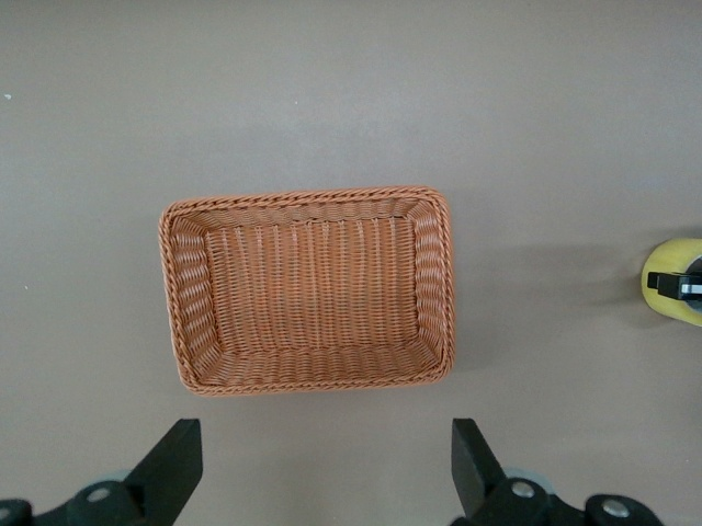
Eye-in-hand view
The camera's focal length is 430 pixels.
the orange-brown basket located at column 308, row 197 width (inches): 9
the orange-brown basket located at column 308, row 197 to the tape located at column 671, row 275 straight line (inches): 18
est. length of the orange-brown basket located at column 308, row 197 (inches): 13
sensor-to-orange-brown basket located at column 308, row 197 distance (inches): 19
